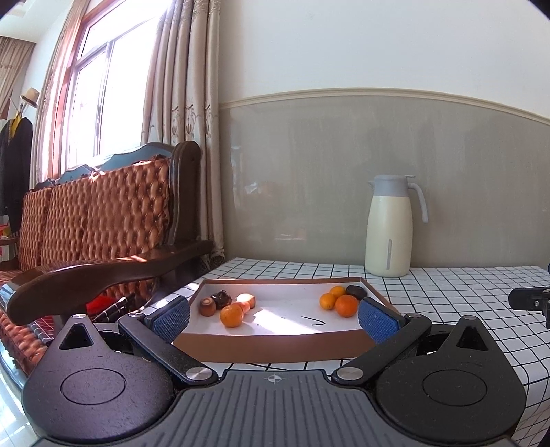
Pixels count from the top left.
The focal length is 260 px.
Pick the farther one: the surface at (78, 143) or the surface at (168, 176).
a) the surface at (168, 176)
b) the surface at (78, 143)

b

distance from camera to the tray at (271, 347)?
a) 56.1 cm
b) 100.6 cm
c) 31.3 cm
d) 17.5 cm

c

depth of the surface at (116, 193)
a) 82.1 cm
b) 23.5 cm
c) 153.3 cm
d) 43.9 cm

a

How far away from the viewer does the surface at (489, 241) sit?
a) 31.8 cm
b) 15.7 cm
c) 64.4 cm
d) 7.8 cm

c

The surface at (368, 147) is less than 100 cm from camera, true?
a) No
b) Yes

b

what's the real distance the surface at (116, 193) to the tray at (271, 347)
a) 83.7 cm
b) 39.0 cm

a

